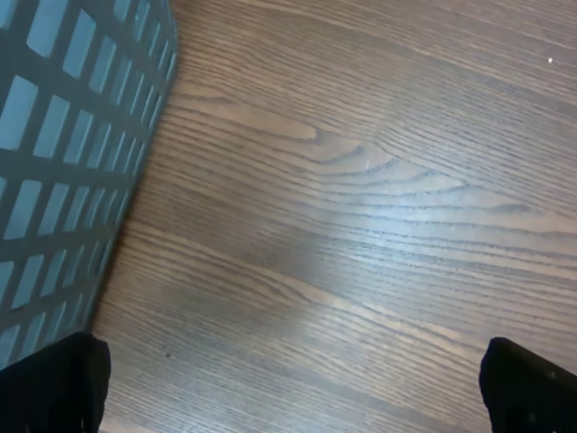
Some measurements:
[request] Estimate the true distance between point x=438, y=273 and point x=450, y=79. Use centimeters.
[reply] Estimated: 16.1 centimeters.
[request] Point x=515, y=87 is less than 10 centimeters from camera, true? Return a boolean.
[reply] False
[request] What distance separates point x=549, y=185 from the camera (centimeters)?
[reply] Depth: 32.1 centimeters.
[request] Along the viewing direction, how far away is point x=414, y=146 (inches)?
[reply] Its depth is about 12.7 inches.
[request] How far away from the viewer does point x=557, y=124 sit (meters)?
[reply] The depth is 0.321 meters.
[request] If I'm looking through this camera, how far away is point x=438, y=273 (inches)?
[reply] Approximately 12.7 inches.
